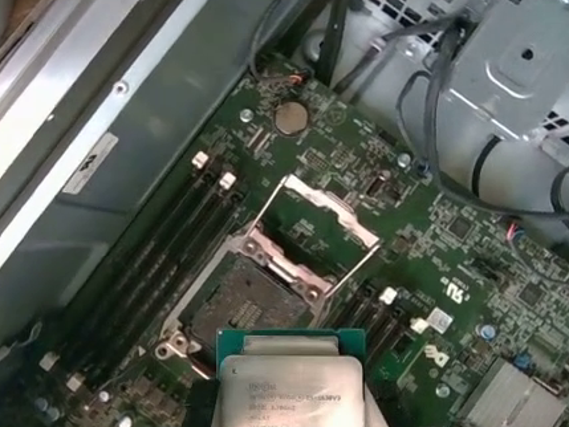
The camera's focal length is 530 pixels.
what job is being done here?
It looks like a processor is being installed in or removed from its socket.
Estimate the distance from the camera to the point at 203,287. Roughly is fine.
13 inches
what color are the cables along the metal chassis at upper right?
They're mostly black.
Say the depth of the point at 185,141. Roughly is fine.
12 inches
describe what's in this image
Looking down into an open computer case with a green motherboard, an open CPU socket, memory slots on both sides of it, black cables, and a processor held in the foreground.
